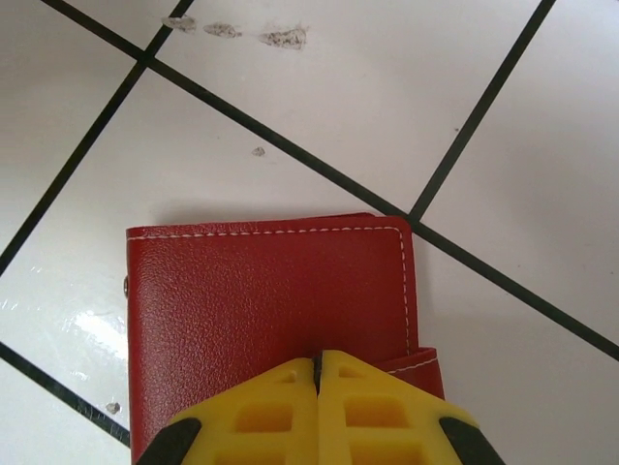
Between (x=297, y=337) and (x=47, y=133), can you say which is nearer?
(x=297, y=337)

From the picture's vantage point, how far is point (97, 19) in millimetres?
125

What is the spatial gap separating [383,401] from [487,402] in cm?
6.0

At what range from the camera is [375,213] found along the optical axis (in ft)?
0.386

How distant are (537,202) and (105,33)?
148 mm

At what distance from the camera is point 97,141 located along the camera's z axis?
0.397 ft

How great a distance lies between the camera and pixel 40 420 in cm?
11.2

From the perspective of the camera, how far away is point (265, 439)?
5.8 cm

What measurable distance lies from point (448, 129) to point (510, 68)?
2.9 cm

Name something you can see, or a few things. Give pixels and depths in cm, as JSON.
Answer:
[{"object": "white tiled counter", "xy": [292, 98], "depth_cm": 12.1}]

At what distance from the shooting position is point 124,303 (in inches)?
4.57

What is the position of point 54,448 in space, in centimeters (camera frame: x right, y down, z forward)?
(-7.5, 6.4, 11.2)

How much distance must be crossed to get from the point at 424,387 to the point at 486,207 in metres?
0.057

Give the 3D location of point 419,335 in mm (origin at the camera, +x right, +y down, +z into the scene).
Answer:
(33, 31, 114)

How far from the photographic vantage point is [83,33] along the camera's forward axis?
0.125 m

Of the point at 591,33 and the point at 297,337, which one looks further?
the point at 591,33

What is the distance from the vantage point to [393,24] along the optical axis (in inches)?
4.85
